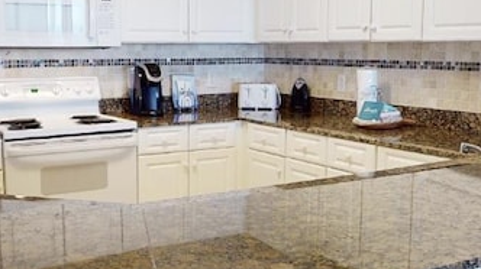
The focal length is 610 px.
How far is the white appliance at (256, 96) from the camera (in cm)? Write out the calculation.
Edges: (237, 97), (280, 97)
Physical size ≈ 29.7 cm
Size in pixels = 280 - 237 = 43 px
Depth = focal length × physical size / size in pixels = 610 × 29.7 / 43 = 421.3 cm
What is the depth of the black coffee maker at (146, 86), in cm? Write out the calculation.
Edges: (146, 62), (146, 116)
Physical size ≈ 34.7 cm
Size in pixels = 116 - 62 = 54 px
Depth = focal length × physical size / size in pixels = 610 × 34.7 / 54 = 392.0 cm
